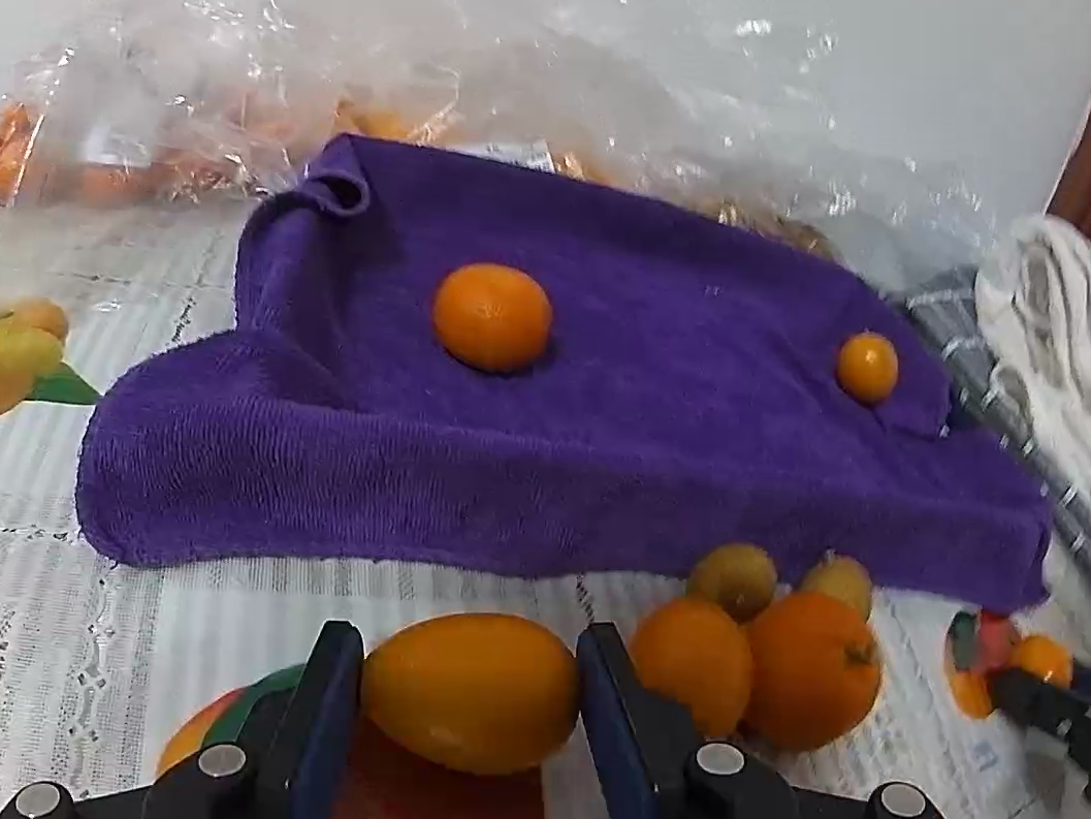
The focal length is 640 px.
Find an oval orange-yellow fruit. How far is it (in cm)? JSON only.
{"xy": [464, 690], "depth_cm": 10.6}
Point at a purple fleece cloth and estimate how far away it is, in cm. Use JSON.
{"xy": [682, 415], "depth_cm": 22.7}
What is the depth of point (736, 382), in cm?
25.6
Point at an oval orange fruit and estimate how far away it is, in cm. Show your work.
Location: (492, 312)
Endpoints: (434, 303), (549, 332)
Apparent size = √((549 − 434)² + (332 − 303)²) = 119 px
Physical size ≈ 4.0 cm
Depth = focal length × physical size / apparent size = 640 × 4.0 / 119 = 21.5 cm
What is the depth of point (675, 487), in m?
0.15
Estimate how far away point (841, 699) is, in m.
0.13
